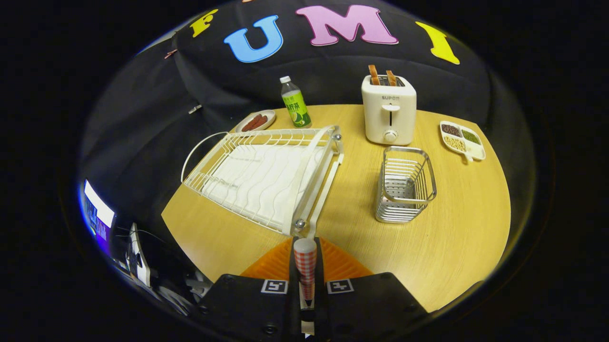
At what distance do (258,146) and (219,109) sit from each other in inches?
27.60

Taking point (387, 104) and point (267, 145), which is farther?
point (267, 145)

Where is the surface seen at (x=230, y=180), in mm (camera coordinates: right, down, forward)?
(-228, 10, 418)

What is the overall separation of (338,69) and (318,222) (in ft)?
2.092

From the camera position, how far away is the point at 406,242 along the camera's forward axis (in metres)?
0.191

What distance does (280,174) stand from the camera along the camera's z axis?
374 millimetres

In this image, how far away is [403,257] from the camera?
175 millimetres

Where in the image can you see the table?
(451, 238)

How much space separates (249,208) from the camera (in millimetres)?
334

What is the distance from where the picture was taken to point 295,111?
43.3 centimetres

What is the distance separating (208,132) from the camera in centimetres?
89.2

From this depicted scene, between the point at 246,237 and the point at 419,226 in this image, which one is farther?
the point at 246,237

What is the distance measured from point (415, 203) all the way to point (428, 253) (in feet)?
0.381

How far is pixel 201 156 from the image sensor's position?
87.8 centimetres

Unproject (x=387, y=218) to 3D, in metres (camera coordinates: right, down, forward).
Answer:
(0.123, 0.075, 0.215)

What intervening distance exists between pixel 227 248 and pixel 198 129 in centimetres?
96.9

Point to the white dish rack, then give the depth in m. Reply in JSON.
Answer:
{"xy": [266, 175], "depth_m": 0.387}

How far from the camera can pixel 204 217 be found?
0.365 meters

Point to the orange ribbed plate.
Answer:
(342, 266)

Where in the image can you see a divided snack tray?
(462, 139)

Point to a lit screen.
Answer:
(98,212)

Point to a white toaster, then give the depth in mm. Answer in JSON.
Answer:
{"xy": [389, 111], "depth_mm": 261}

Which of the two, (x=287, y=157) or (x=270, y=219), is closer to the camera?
(x=270, y=219)
